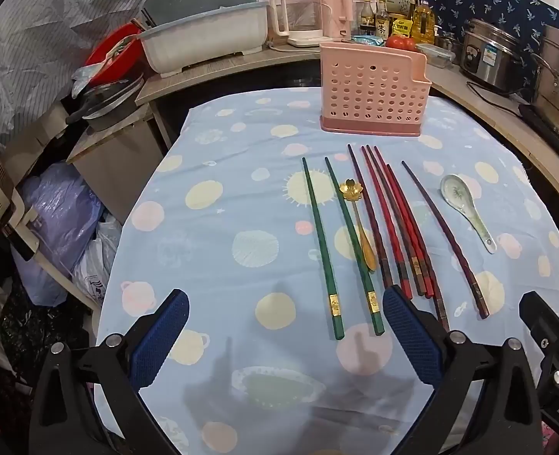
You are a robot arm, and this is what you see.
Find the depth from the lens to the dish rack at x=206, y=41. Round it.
Approx. 51 cm
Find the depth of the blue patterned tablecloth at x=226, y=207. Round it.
Approx. 28 cm
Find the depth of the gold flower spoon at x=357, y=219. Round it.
Approx. 25 cm
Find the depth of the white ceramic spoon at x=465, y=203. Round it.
Approx. 24 cm
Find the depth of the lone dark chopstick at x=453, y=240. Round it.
Approx. 22 cm
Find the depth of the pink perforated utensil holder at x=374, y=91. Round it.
Approx. 30 cm
